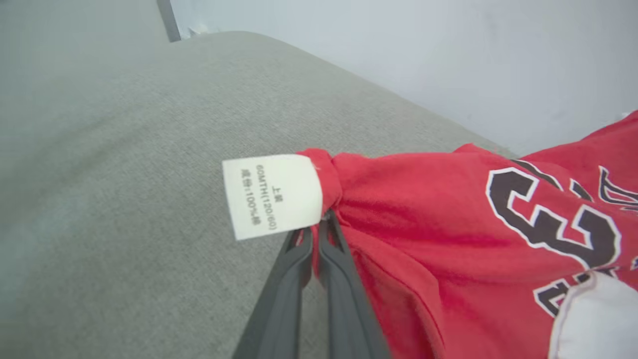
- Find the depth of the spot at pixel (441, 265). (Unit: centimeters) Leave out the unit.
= 12.8
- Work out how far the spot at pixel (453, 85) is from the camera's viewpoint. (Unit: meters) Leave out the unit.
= 0.464
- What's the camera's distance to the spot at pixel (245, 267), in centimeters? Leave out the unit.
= 15.8
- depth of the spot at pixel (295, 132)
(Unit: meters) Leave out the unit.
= 0.240
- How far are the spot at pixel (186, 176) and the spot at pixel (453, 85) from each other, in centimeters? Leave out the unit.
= 49.5
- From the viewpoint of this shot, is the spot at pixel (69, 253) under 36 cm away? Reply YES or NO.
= YES.
